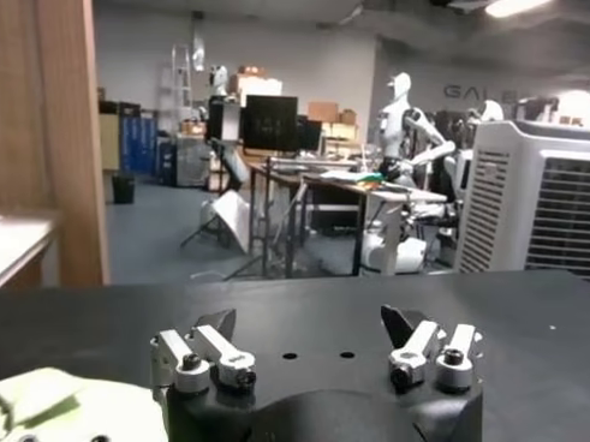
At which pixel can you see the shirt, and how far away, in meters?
(48, 408), 0.313 meters

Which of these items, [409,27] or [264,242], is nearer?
[264,242]

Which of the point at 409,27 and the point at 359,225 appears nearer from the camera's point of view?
the point at 359,225

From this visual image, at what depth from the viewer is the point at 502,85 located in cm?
754.5

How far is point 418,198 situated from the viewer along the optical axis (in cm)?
177.3

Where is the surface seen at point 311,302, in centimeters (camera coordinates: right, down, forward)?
(2.7, 13.1, 63.9)

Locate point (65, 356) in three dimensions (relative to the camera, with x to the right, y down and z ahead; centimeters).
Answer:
(-26.7, 15.7, 45.4)

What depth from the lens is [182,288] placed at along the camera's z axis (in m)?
0.65

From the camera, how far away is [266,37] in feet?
23.79

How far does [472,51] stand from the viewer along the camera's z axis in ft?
24.14

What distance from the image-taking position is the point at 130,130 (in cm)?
730.5

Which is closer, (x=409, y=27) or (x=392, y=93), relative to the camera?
(x=392, y=93)

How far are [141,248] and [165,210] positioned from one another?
4.758ft

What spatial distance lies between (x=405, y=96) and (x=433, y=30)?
17.349 ft

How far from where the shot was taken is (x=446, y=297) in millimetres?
702

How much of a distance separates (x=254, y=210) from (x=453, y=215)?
6.946ft

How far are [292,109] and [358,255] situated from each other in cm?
104.9

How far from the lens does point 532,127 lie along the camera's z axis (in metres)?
1.32
